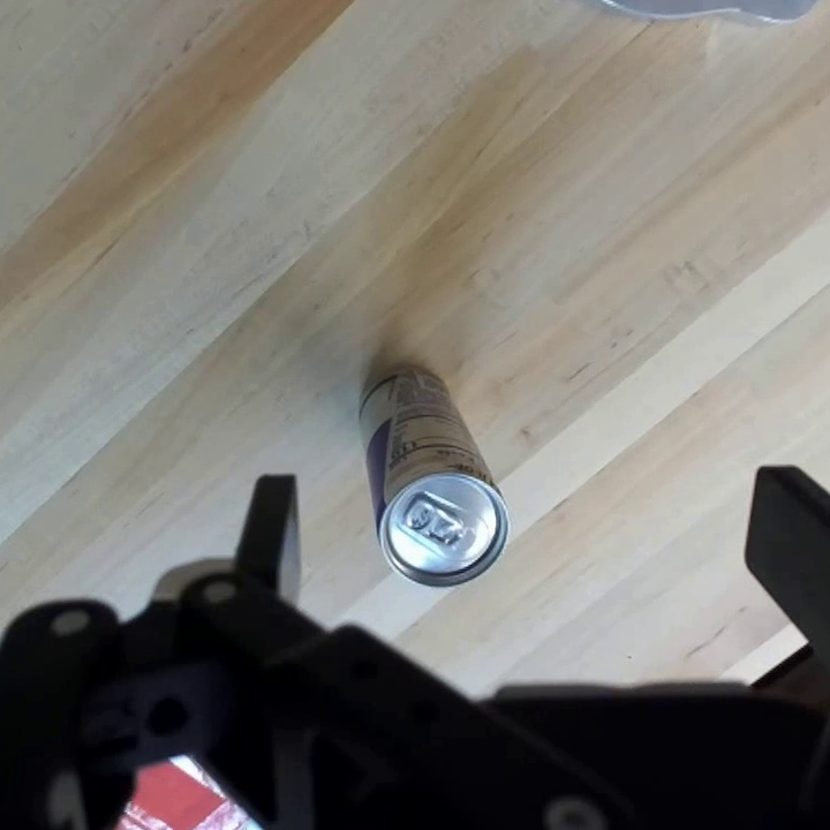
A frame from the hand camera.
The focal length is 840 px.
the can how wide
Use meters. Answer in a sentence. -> The can has a width of 0.047 metres.
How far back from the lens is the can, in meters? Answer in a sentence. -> The photo places the can at a depth of 0.326 metres.
